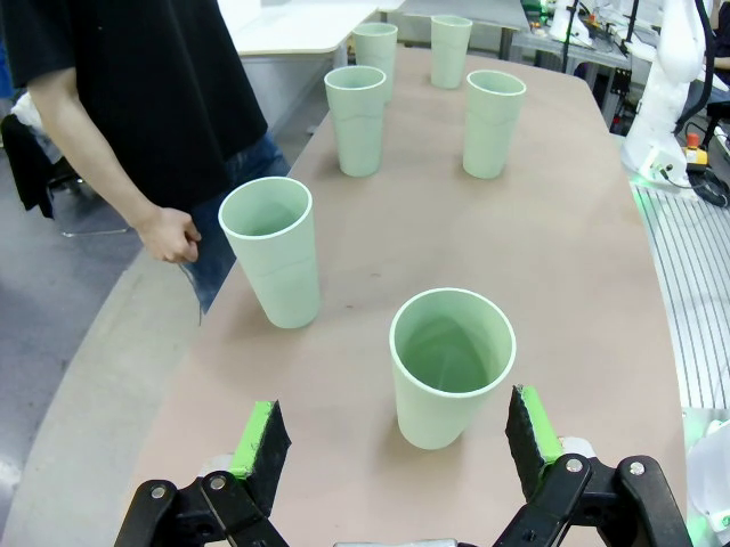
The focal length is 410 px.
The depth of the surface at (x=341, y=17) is 1.317 meters.
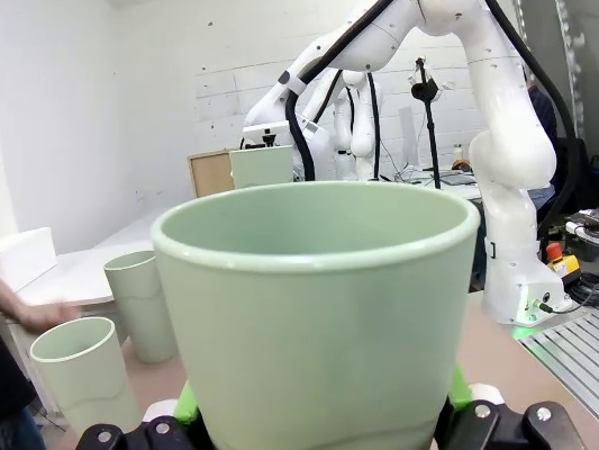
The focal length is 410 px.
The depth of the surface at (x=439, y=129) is 2.939 meters.
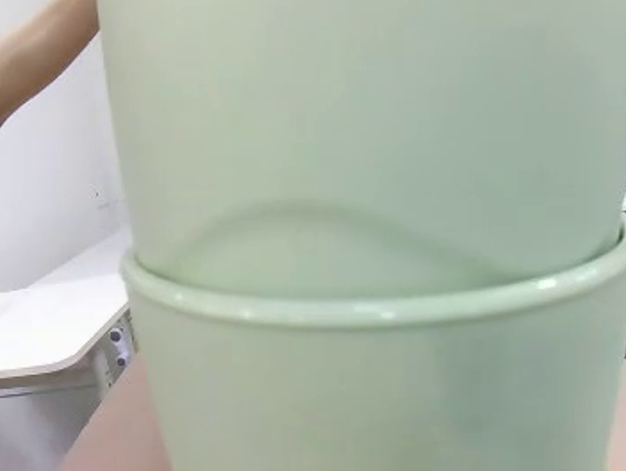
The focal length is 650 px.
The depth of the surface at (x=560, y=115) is 0.069 meters.
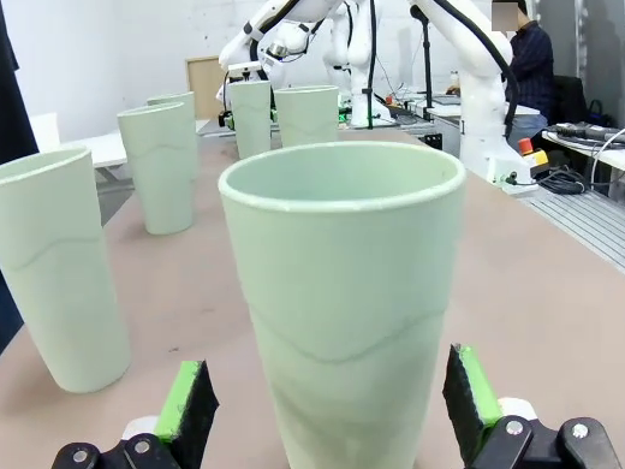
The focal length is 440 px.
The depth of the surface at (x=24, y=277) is 0.223 meters.
